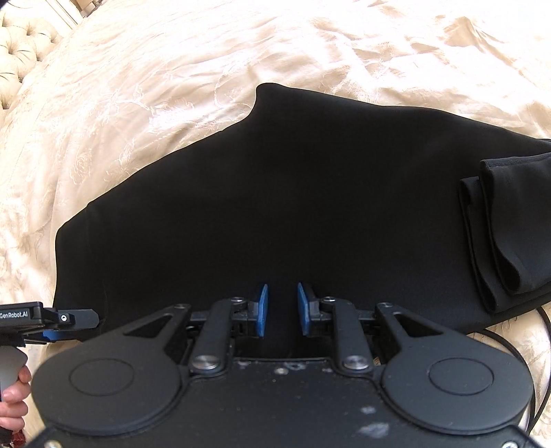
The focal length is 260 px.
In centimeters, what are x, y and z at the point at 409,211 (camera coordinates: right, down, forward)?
(8.0, -0.9, 14.8)

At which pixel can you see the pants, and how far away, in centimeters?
(275, 190), 17.2 centimeters

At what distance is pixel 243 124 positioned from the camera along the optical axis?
0.184 meters

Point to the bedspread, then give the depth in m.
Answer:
(172, 86), 0.241 m

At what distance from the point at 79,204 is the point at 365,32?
0.379m

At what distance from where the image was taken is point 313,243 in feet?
0.520

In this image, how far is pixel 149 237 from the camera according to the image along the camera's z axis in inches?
7.32

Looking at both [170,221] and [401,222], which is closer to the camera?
[401,222]

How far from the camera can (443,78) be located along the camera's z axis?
0.576ft

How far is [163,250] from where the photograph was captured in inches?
7.17

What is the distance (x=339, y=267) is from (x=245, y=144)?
0.110 metres

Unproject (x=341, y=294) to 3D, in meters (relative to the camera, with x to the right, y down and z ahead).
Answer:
(0.035, 0.041, 0.146)

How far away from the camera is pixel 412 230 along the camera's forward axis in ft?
0.475

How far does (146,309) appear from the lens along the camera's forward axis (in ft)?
0.581

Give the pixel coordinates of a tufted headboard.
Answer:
[20, 45]

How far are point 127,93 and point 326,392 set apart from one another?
0.382 metres

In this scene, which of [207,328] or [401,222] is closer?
[207,328]

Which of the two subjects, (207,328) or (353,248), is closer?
(207,328)

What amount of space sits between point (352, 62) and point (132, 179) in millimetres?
232

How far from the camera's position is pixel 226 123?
0.205 m

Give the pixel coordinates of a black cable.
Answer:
[549, 329]
